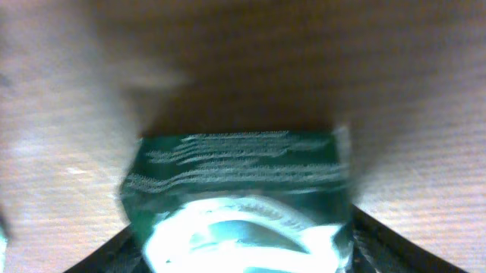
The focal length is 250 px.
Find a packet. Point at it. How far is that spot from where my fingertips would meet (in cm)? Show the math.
Where the fingertips would meet: pixel (240, 225), depth ≈ 9.5 cm
Packet: pixel (237, 204), depth ≈ 6.0 cm
Forward = object depth - fingertip depth = 6.0 - 9.5 = -3.5 cm
Right of the fingertips ≈ -0.1 cm
Down from the fingertips ≈ -1.8 cm
Straight-line distance = √(forward² + right² + down²) = √((-3.5)² + (-0.1)² + (-1.8)²) = 3.9 cm
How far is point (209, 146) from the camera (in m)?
0.071
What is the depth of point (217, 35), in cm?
6.0
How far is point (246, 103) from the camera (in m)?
0.071
